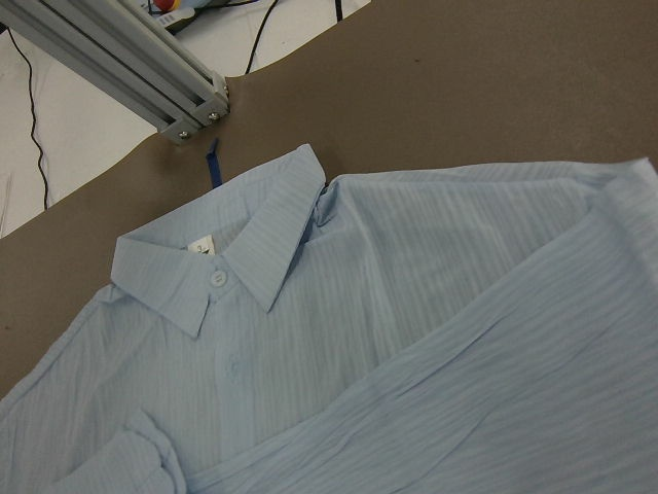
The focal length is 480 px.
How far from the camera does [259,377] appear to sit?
0.317m

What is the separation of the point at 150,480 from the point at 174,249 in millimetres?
171

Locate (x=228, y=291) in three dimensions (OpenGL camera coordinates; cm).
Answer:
(-7.5, -3.4, -35.2)

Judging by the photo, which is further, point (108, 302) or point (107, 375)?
point (108, 302)

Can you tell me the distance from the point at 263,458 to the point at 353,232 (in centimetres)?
15.3

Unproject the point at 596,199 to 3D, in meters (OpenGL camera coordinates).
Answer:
(0.139, 0.024, -0.247)

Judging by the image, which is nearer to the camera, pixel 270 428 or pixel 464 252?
pixel 464 252

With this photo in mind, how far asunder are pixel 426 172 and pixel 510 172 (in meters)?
0.052

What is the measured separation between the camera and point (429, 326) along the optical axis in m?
0.274

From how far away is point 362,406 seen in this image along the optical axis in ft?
0.906

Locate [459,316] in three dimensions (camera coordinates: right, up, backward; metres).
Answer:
(0.072, -0.040, -0.267)

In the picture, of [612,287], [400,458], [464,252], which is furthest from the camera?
[464,252]

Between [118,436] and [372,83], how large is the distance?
0.324 metres

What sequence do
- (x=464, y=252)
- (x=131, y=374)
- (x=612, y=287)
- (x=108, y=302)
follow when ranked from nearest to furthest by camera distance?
(x=612, y=287) → (x=464, y=252) → (x=131, y=374) → (x=108, y=302)

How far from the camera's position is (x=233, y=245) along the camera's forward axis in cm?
36.2

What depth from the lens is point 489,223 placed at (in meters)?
0.275

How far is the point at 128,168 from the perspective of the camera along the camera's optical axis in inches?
18.27

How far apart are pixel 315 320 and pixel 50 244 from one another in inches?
13.08

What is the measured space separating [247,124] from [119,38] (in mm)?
111

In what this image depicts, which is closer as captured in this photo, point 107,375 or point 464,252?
point 464,252

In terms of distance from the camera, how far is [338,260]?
0.315 metres

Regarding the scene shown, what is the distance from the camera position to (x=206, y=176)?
40.7 centimetres

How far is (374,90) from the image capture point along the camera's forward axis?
350 millimetres
